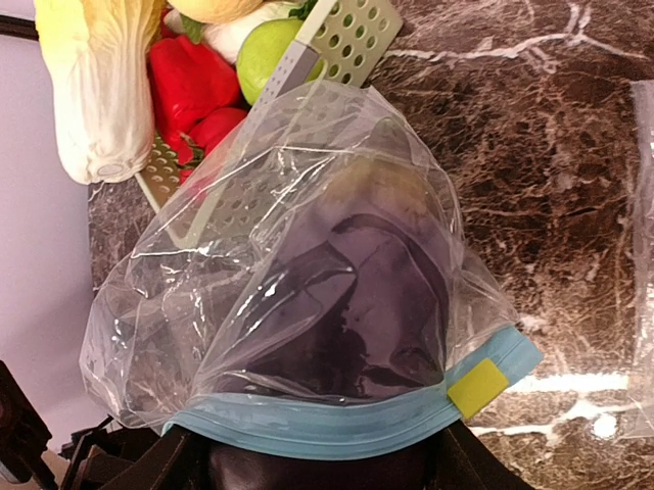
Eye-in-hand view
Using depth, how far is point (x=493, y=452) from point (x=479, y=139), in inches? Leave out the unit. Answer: 7.7
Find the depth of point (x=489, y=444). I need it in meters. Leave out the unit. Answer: 0.181
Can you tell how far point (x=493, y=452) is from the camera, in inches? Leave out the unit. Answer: 7.1
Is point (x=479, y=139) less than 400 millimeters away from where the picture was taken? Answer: yes
